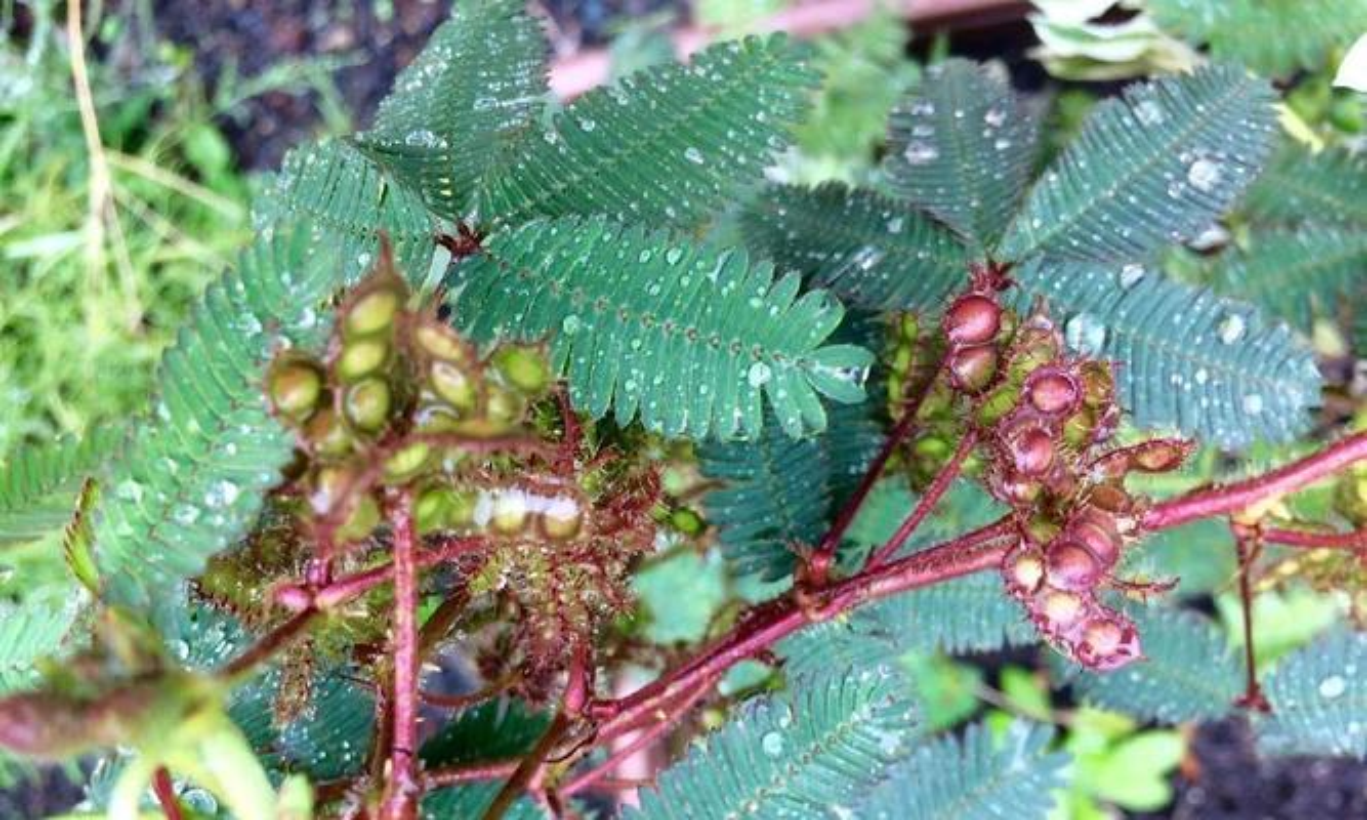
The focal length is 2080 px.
- point-to-point distance the small twig at [872, 476]–the green leaflet at [660, 329]: 36 mm
- lens-to-small twig at [872, 476] distance: 232 mm
- the green leaflet at [660, 329] distance to camera: 209 mm
